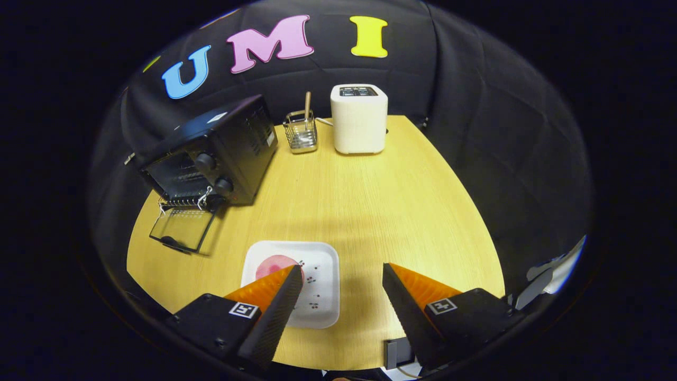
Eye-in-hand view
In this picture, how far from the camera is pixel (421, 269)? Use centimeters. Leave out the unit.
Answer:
22.6
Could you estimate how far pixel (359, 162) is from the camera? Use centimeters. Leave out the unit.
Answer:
40.0
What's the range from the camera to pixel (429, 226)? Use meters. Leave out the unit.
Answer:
0.275
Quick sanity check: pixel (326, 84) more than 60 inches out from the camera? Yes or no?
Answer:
No.
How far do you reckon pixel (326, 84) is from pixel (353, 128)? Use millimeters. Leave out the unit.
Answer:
472
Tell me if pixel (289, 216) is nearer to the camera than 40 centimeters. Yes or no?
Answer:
Yes.
